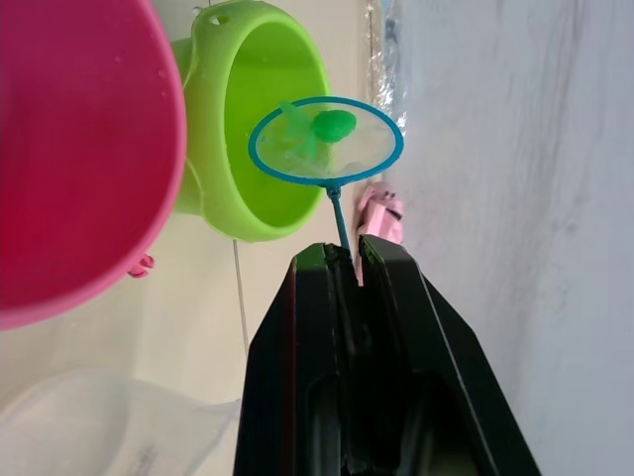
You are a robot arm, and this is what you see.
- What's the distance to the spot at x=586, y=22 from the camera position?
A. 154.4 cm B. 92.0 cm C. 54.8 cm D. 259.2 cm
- C. 54.8 cm
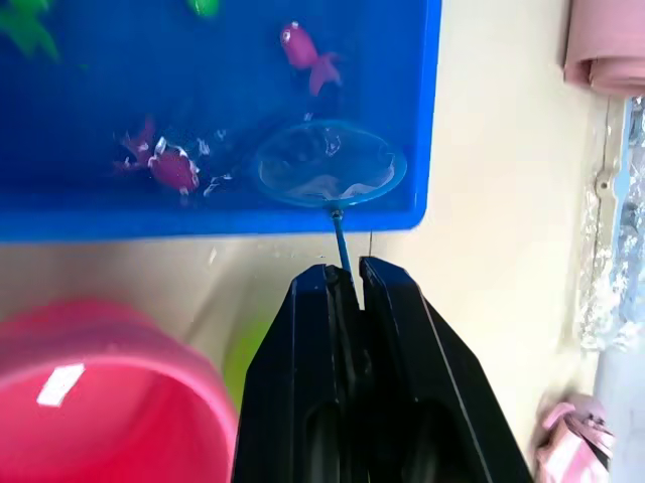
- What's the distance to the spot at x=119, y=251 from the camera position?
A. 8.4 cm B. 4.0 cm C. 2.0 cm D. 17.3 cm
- D. 17.3 cm
